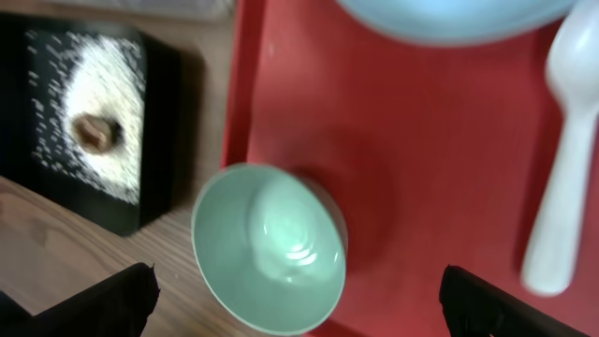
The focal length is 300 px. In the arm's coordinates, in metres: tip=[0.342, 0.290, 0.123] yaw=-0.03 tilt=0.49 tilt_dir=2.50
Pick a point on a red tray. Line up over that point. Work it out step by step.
Red tray: pixel (418, 126)
Where the gripper would land: (371, 192)
Error right in the picture: about 0.028 m
Error up in the picture: about 0.046 m
Picture right, in the arm's axes = (cos(yaw), sin(yaw)) = (cos(-0.03), sin(-0.03)) = (1.000, -0.030)
Picture up, in the arm's axes = (-sin(yaw), cos(yaw)) = (0.030, 1.000)
Move = error right * picture right + error up * picture up = 0.028 * (1.000, -0.030) + 0.046 * (0.030, 1.000) = (0.029, 0.045) m
Goal = tip + move = (0.342, 0.290) + (0.029, 0.045) = (0.371, 0.335) m
Length of the move = sqrt(0.029^2 + 0.045^2) = 0.054 m
Lined up to begin with (within 0.02 m)? 0.054 >= 0.02, so no
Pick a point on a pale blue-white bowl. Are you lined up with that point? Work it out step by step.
Pale blue-white bowl: pixel (445, 22)
Where the gripper would land: (371, 192)
Error right in the picture: about 0.040 m
Error up in the picture: about 0.105 m
Picture right, in the arm's axes = (cos(yaw), sin(yaw)) = (cos(-0.03), sin(-0.03)) = (1.000, -0.030)
Picture up, in the arm's axes = (-sin(yaw), cos(yaw)) = (0.030, 1.000)
Move = error right * picture right + error up * picture up = 0.040 * (1.000, -0.030) + 0.105 * (0.030, 1.000) = (0.043, 0.104) m
Goal = tip + move = (0.342, 0.290) + (0.043, 0.104) = (0.385, 0.394) m
Length of the move = sqrt(0.043^2 + 0.104^2) = 0.113 m
Lined up (within 0.02 m)? 0.113 >= 0.02, so no
